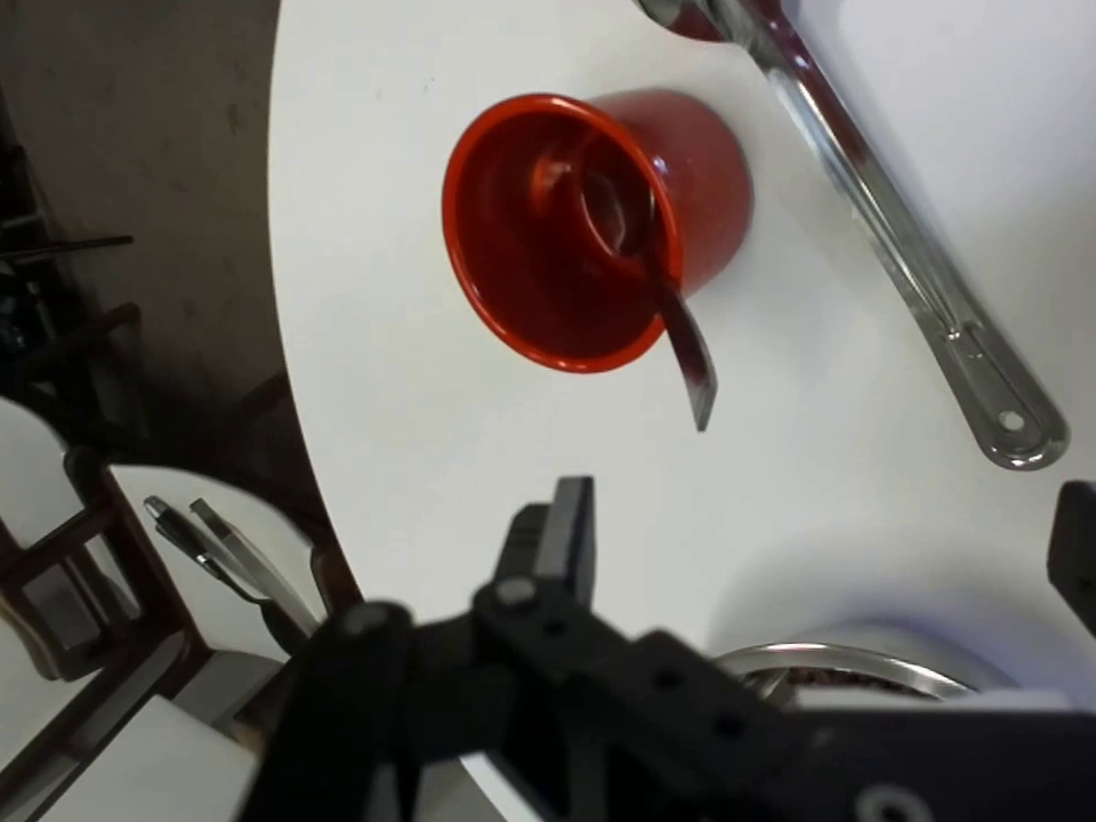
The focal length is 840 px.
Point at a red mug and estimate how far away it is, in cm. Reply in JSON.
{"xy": [578, 172], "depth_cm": 33.5}
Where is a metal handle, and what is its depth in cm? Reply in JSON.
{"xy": [1020, 429], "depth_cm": 30.5}
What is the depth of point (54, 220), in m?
1.725
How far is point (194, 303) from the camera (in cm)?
162.4
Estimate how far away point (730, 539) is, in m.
0.397
